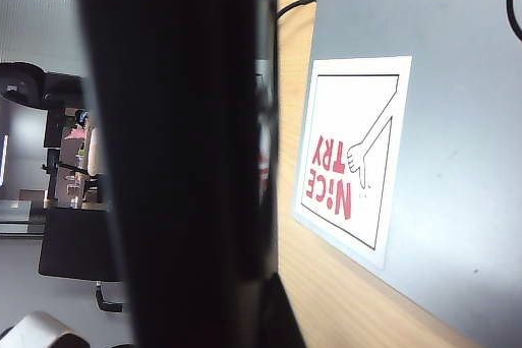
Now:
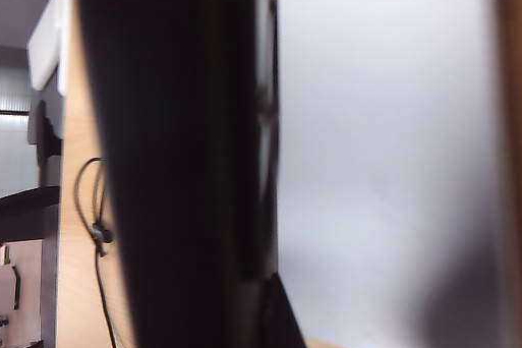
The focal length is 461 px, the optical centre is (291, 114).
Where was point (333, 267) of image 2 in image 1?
out of view
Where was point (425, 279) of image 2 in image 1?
out of view
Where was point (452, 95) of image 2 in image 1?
out of view
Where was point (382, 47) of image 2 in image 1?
out of view
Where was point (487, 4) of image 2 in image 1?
out of view
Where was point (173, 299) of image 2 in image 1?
on the gripper
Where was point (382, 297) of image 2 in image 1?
out of view
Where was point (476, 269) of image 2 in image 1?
out of view
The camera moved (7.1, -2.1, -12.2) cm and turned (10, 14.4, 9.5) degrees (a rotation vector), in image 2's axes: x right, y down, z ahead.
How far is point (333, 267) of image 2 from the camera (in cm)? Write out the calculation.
Same point in image 1: out of view, so can't triangulate
Depth by eye ~ 19.9 cm
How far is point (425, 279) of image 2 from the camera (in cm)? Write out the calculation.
Same point in image 1: out of view, so can't triangulate
Depth by eye ~ 16.2 cm
